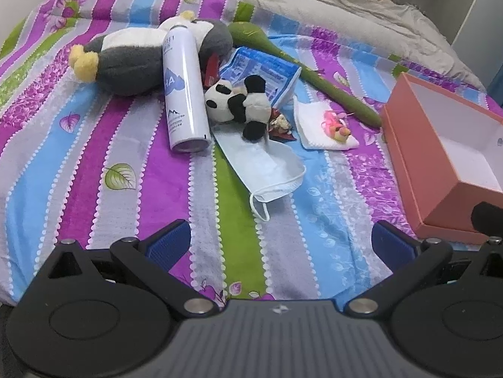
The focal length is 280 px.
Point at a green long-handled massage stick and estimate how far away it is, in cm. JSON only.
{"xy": [248, 34], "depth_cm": 63.4}
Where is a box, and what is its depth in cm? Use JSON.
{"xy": [432, 149], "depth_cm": 36.6}
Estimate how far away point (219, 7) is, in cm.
66.8
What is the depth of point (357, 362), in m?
0.04
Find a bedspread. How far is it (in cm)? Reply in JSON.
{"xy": [77, 161], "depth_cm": 31.4}
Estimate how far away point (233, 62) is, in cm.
51.5
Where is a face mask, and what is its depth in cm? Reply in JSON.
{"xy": [268, 168], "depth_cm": 39.0}
